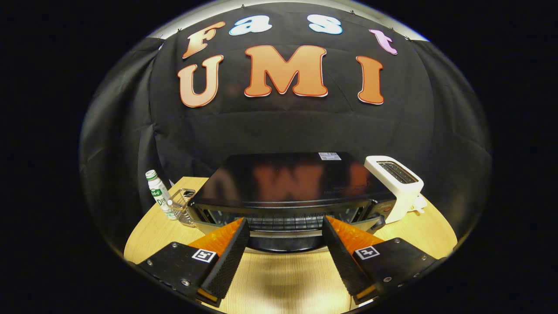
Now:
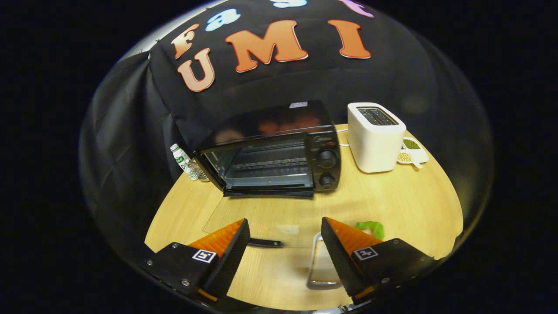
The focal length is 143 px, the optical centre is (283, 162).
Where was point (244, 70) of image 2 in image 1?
[254, 95]
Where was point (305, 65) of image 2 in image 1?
[321, 104]
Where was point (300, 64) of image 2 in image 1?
[316, 102]
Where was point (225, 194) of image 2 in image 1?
hidden
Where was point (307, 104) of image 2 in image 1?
[339, 156]
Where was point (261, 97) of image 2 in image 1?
[263, 132]
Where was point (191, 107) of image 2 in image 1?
[177, 124]
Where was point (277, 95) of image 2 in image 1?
[283, 135]
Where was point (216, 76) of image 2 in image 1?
[217, 93]
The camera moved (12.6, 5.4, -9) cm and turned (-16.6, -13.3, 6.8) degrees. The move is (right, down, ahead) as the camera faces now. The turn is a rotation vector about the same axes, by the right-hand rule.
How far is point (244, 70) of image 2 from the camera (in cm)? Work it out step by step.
Same point in image 1: (254, 95)
Lens distortion: too large to triangulate
Depth ≈ 51.9 cm
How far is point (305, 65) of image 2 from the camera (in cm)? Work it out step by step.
Same point in image 1: (321, 104)
Lens distortion: too large to triangulate
Depth ≈ 47.2 cm
